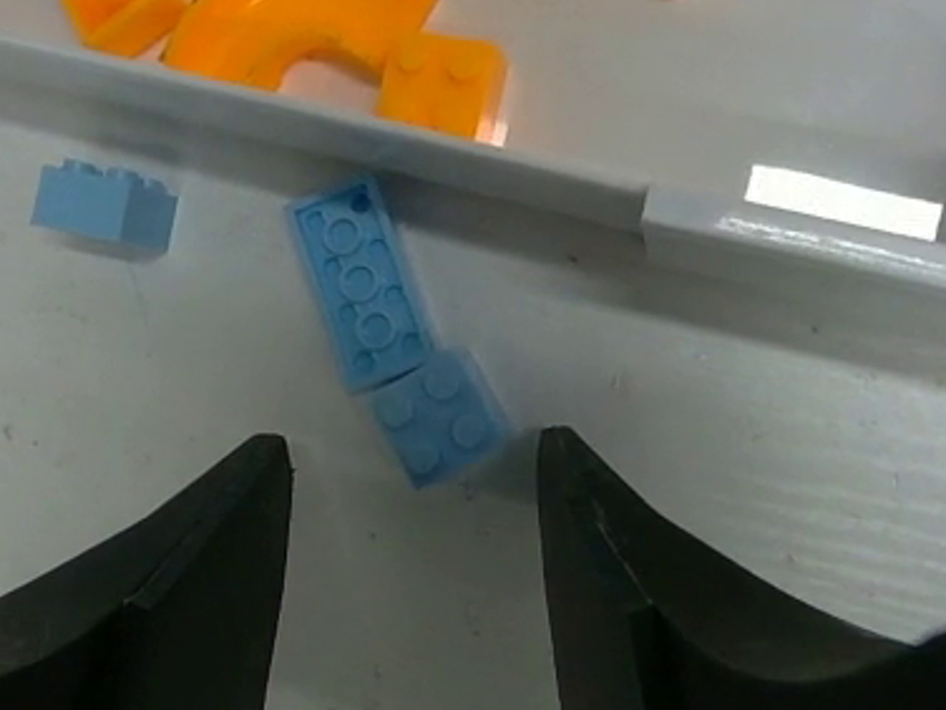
Would the part of the shallow white plastic tray located at (881, 28) be in the half of this photo touching the neighbouring image if the neighbour went on the right? Answer in JSON.
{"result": "yes"}
With the camera held level facing south, which way from centre lies the shallow white plastic tray located at (881, 28), east or west? Answer in JSON.
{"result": "west"}
